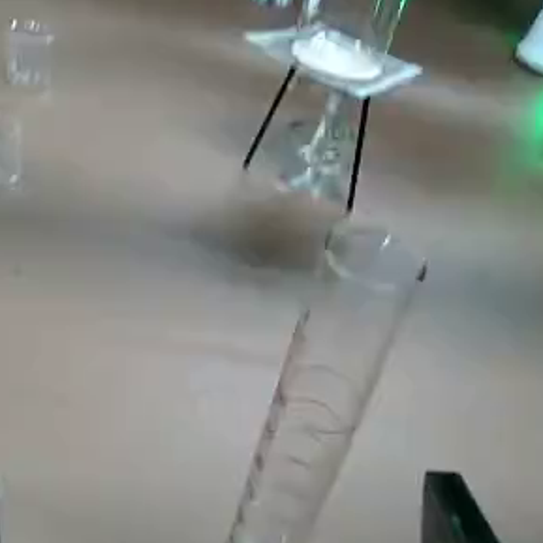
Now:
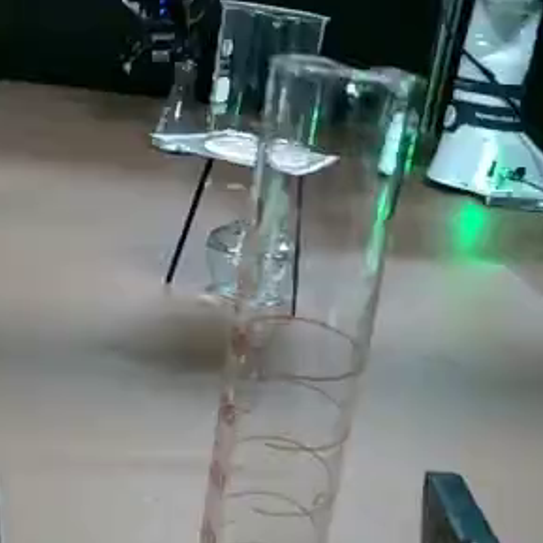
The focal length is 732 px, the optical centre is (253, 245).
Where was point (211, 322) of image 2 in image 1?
[281, 214]
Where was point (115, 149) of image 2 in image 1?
out of view
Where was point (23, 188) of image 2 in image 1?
[120, 43]
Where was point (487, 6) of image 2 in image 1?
out of view
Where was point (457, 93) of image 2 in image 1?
out of view
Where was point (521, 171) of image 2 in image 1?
out of view
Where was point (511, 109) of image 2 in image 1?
out of view
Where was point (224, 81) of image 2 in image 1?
out of view
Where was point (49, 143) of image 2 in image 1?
out of view
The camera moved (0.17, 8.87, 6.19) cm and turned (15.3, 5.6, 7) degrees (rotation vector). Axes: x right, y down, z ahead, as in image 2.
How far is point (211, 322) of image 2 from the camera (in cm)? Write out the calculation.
Match in image 1: (281, 214)
Lens distortion: small
Corrected for the turn = (281, 214) rotated by (-15.3, -5.6, -7) degrees = (217, 413)
Parallax in y = 413 - 322 = 91 px
Pixels from centre = 413 - 245 = 168 px
Depth = (focal length * move down - pixels from centre * move ahead) / parallax = (732 * 8.87 - 168 * 6.19) / 91 = (6492.84 - 1039.92) / 91 = 5452.92 / 91 = 59.9 cm
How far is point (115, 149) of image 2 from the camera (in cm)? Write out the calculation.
Match in image 1: out of view, so can't triangulate
Depth by eye ≈ 116.8 cm
